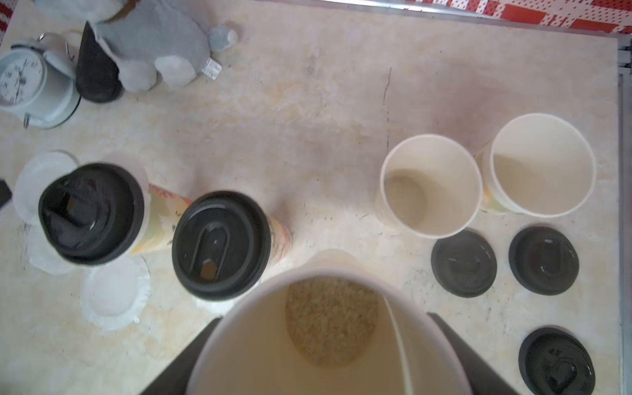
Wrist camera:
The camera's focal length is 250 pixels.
Give the depth of the point at [487, 151] relative to the camera.
A: 48 centimeters
B: 23 centimeters
B

For this image, determine the depth of the point at [35, 125].
A: 24 centimeters
B: 46 centimeters
C: 12 centimeters
D: 6 centimeters
B

Answer this for the image: the point at [583, 107] closer to the camera than the point at [64, 141]?
A: No
B: Yes
B

